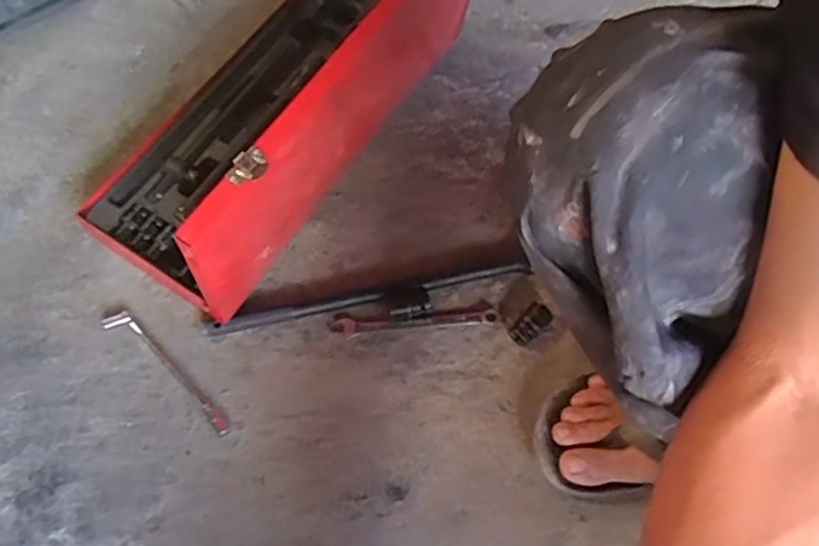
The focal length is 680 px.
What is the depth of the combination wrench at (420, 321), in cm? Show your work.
Edge pixels: (329, 327), (498, 317)
True size across the line of sight ≈ 16.2 cm
Size in the image = √((498 - 329)² + (327 - 317)²) = 169 px
Depth = focal length × true size / size in the image = 680 × 16.2 / 169 = 65.2 cm
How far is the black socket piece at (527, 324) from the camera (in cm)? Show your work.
Edge pixels: (513, 341), (548, 308)
True size across the line of sight ≈ 4.6 cm
Size in the image = √((548 - 513)² + (341 - 308)²) = 48 px
Depth = focal length × true size / size in the image = 680 × 4.6 / 48 = 65.2 cm
